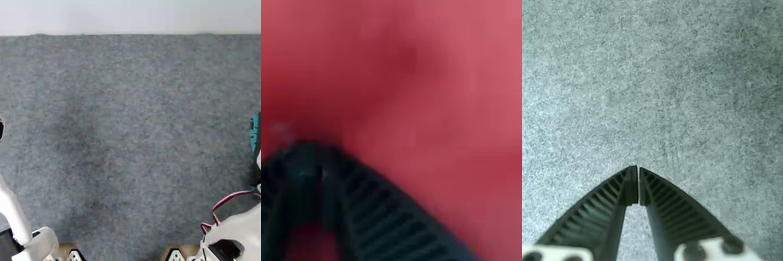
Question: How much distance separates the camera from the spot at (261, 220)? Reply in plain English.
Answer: Depth: 10.5 centimeters.

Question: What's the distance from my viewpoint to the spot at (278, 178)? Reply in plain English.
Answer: It's roughly 11.9 centimeters from the lens.

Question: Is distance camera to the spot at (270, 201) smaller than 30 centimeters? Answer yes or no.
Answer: yes

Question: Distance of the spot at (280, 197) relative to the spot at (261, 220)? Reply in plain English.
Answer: Straight line: 0.8 centimeters.

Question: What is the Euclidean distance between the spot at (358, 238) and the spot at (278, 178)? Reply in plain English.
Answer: 2.9 centimeters or so.

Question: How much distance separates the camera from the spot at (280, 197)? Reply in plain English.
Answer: It's 11.1 centimeters away.

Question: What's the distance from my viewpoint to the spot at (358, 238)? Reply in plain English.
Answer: It's 10.0 centimeters away.

